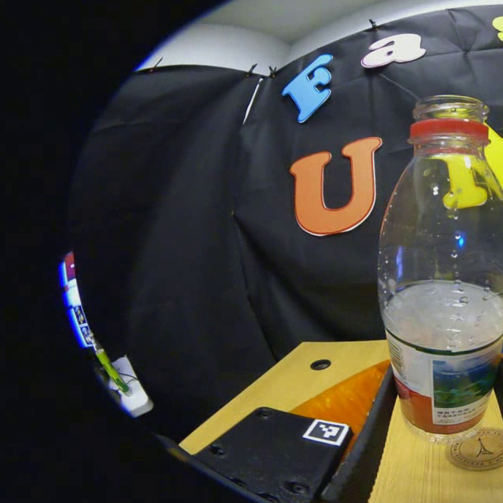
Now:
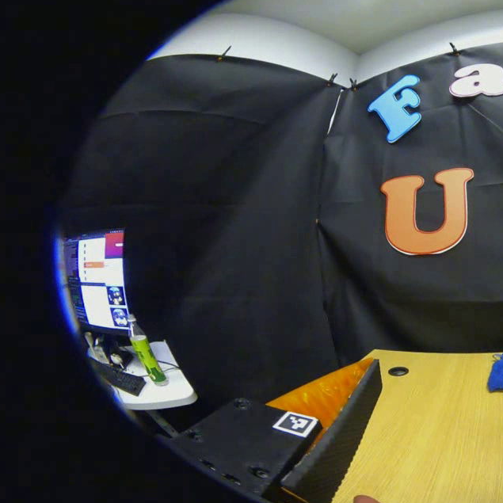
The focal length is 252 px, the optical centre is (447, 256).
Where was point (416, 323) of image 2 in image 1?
[337, 310]
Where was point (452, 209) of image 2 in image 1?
[360, 181]
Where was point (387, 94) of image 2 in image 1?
[301, 76]
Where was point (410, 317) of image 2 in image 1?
[330, 304]
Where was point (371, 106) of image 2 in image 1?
[285, 90]
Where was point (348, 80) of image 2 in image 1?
[267, 68]
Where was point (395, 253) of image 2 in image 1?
[306, 236]
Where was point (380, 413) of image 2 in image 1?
hidden
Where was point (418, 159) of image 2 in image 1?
[327, 135]
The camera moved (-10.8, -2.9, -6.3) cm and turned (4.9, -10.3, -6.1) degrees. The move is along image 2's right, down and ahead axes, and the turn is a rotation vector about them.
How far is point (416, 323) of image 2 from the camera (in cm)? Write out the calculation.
In image 1: (337, 310)
Lens distortion: too large to triangulate
Depth ≈ 71.3 cm
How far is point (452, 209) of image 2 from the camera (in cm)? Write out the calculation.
In image 1: (360, 181)
Lens distortion: too large to triangulate
Depth ≈ 70.7 cm
